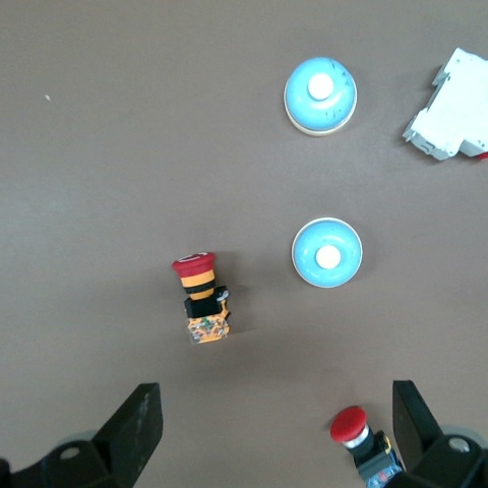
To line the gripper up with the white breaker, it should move 14.6 centimeters to the right and 14.6 centimeters up.
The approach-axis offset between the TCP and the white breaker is 17.1 centimeters.
